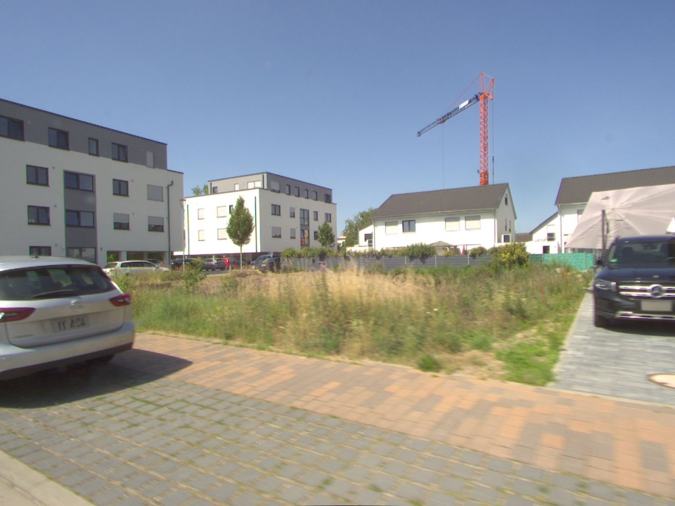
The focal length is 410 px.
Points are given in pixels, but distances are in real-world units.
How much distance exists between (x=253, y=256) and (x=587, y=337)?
59.6m

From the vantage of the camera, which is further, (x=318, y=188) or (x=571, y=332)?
(x=318, y=188)

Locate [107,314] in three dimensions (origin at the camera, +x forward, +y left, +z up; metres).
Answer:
(4.91, 2.70, -0.69)

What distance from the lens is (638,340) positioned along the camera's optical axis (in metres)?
6.48

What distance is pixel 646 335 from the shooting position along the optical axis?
22.3 ft

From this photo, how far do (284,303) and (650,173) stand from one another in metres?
44.6

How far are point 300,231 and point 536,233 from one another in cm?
3577

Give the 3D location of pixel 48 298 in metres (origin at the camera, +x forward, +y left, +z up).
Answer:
(4.40, 3.03, -0.46)

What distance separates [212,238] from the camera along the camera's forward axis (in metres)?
56.5

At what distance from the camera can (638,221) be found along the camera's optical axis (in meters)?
12.3

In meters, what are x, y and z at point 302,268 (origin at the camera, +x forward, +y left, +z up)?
(37.87, 3.16, -1.39)

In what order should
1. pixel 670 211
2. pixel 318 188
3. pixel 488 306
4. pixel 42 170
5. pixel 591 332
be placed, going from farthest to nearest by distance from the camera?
pixel 318 188 > pixel 42 170 > pixel 670 211 > pixel 488 306 > pixel 591 332

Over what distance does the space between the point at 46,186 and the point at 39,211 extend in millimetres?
1953

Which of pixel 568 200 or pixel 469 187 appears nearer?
pixel 568 200

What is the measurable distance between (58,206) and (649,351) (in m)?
37.2

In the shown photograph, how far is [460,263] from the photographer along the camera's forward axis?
3105cm

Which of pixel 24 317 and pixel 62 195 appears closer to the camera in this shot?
pixel 24 317

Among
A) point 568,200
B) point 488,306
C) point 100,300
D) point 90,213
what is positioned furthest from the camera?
point 568,200

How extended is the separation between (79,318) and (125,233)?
35.9 meters

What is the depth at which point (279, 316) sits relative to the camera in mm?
7307

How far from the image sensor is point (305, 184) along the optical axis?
6148 cm

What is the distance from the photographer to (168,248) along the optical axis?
133 feet

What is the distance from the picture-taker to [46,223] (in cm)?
3155
